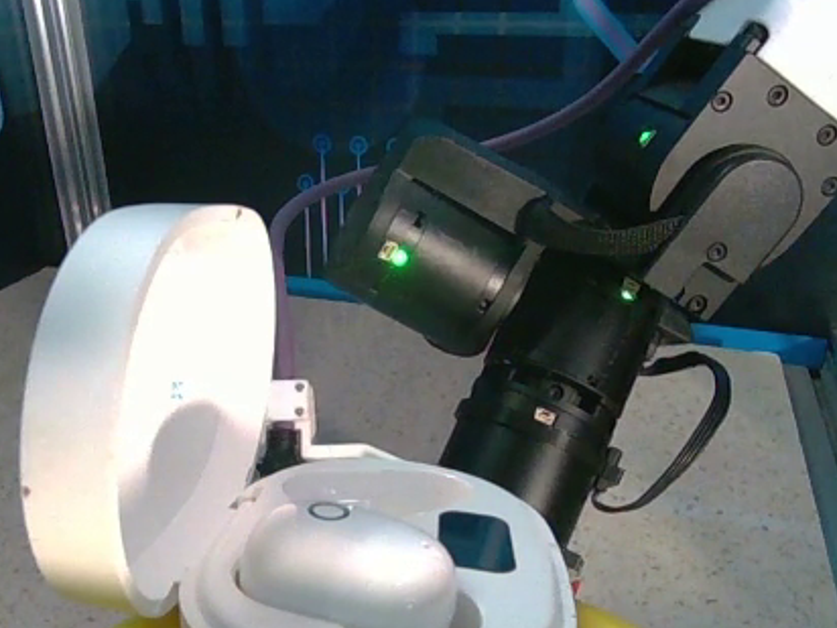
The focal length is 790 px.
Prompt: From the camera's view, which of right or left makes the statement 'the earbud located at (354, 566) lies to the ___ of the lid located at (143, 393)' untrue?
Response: Left.

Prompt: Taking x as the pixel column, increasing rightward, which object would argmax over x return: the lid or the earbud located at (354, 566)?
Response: The earbud.

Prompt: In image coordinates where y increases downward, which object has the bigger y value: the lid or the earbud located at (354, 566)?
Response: The earbud.

